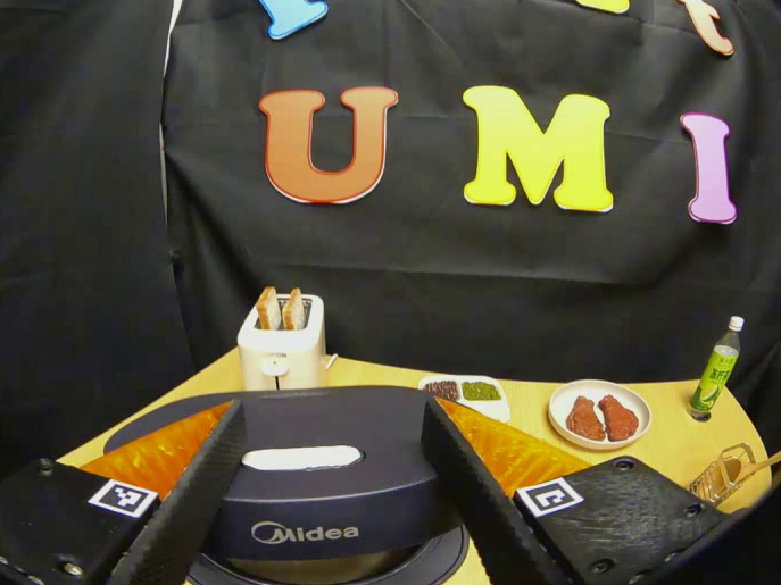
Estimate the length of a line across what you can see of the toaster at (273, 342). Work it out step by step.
Physical size ≈ 11.8 cm
Edges: (237, 343), (324, 341)
Size in pixels = √((324 − 237)² + (343 − 341)²) = 87 px
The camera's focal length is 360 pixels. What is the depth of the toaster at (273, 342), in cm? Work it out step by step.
Distance from the camera = focal length × physical size / size in pixels = 360 × 11.8 / 87 = 48.8 cm
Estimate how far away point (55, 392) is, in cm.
59.9
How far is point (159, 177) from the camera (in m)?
0.80
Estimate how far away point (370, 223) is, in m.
0.74
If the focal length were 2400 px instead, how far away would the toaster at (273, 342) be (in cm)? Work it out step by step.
Distance from the camera = focal length × physical size / size in pixels = 2400 × 11.8 / 87 = 325.5 cm
